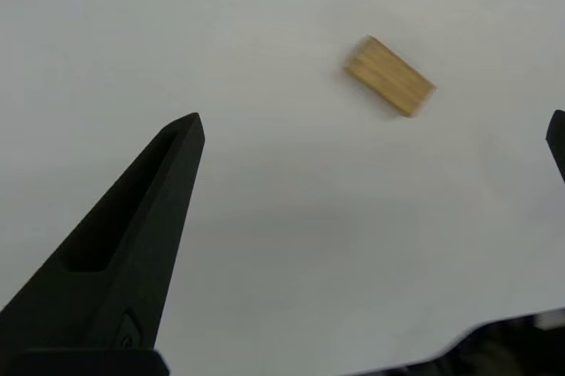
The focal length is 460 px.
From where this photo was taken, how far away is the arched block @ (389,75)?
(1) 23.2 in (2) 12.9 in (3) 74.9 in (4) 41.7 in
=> 2
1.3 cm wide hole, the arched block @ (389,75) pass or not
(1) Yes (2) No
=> 2
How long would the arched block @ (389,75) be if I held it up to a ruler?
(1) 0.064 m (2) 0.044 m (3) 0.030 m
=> 1
